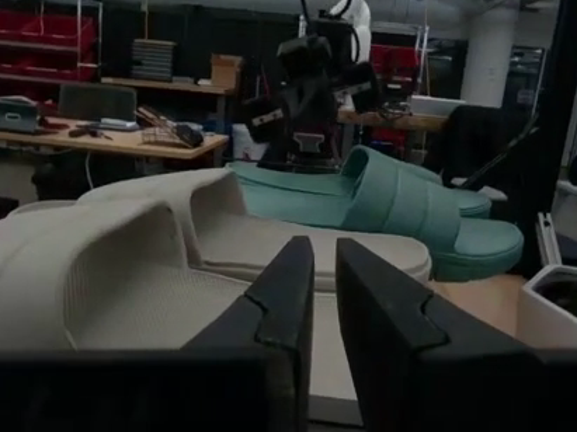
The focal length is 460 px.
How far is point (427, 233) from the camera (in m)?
0.325
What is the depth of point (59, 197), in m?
2.566
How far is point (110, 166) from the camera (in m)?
2.459
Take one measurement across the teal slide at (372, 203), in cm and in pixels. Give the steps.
Actual size ≈ 23.4 cm
Opposite edges: (284, 172), (519, 257)
Size in the image = √((519 - 284)² + (257 - 172)²) = 250 px
